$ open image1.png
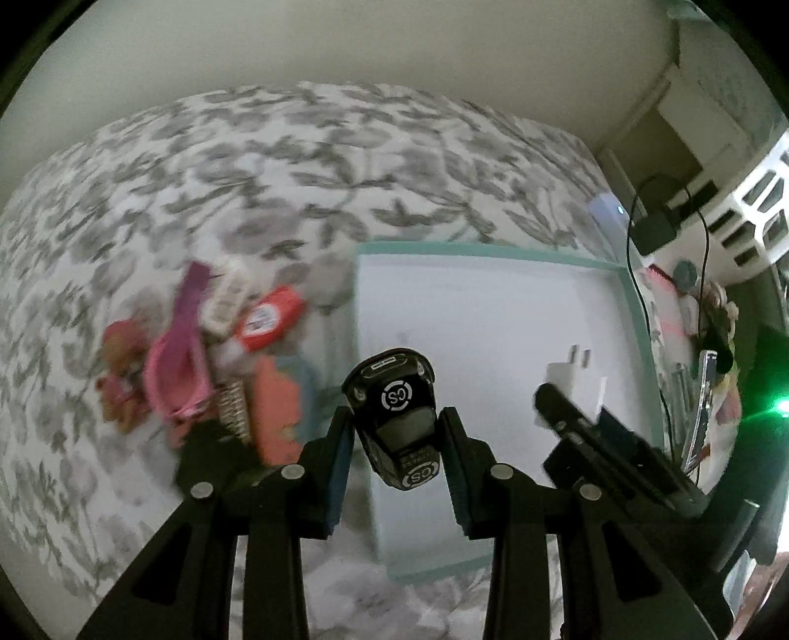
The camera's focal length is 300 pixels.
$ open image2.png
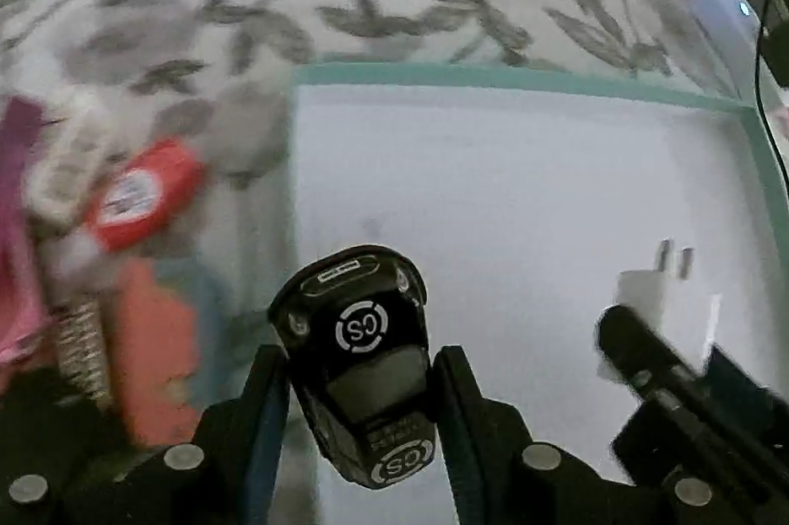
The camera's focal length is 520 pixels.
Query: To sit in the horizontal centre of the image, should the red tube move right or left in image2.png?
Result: Right.
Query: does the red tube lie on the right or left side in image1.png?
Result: Left.
